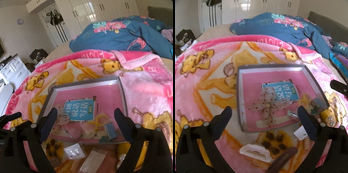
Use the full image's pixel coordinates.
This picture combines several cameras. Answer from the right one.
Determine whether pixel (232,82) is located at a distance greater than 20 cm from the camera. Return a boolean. True
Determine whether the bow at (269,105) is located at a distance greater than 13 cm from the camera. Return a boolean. True
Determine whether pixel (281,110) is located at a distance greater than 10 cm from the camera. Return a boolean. True
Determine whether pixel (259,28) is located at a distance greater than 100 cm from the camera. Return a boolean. False
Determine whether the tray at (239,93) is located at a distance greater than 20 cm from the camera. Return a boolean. True
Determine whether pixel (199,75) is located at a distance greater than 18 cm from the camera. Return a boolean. True
